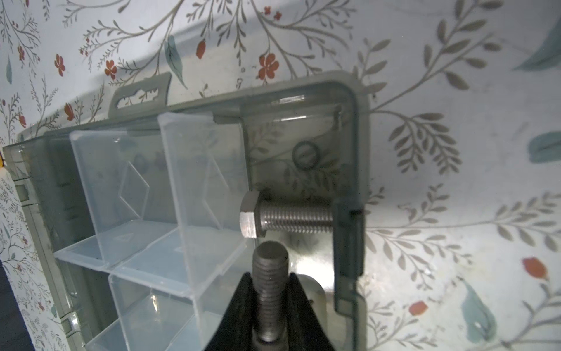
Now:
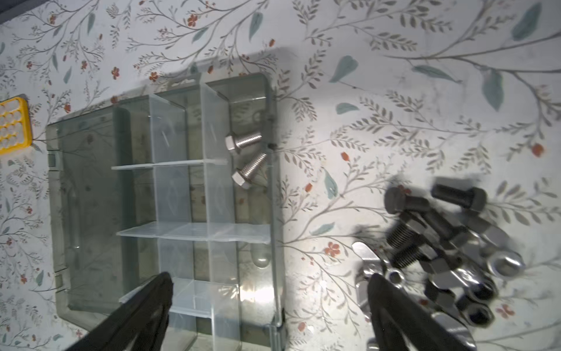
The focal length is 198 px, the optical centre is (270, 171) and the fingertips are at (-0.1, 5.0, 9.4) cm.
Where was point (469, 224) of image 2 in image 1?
out of view
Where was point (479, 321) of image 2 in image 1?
out of view
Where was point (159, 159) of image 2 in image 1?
[114, 258]
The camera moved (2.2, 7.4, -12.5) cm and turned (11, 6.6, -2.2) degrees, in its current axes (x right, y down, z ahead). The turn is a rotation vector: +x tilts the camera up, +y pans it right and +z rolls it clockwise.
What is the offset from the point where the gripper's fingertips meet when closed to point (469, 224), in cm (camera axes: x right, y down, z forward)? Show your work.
Same point in image 1: out of view, so can't triangulate
Depth ≈ 17.2 cm
Right of the camera ≈ 17.5 cm
Down from the camera ≈ 4.4 cm
From the fingertips = (right, down, depth) - fingertips = (17.5, 4.4, 17.2) - (-0.1, 5.0, 9.4) = (17.6, -0.6, 7.8) cm
Between the fingers? no
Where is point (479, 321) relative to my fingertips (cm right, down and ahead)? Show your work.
Same point in image 1: out of view, so can't triangulate
Depth ≈ 17.3 cm
Right of the camera ≈ 18.4 cm
Down from the camera ≈ 12.4 cm
From the fingertips = (right, down, depth) - fingertips = (18.4, 12.4, 17.3) - (-0.1, 5.0, 9.4) = (18.5, 7.4, 7.9) cm
Between the fingers? no
